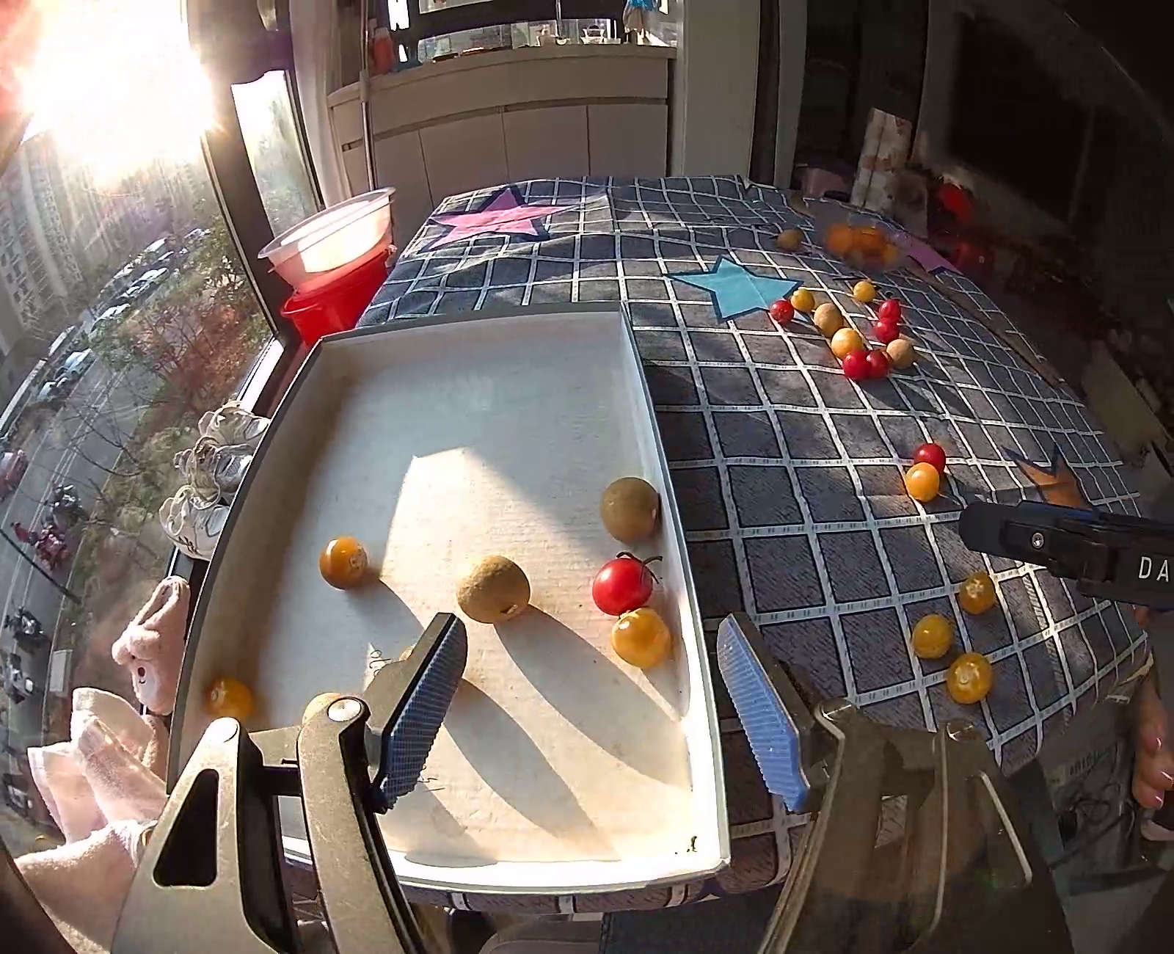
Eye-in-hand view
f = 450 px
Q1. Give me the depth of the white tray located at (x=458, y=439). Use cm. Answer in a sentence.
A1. It's 23.7 centimeters away.

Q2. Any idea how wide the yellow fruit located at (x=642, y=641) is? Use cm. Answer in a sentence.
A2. I'd put it at 2.0 centimeters.

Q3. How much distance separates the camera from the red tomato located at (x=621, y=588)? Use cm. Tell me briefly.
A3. Depth: 16.5 centimeters.

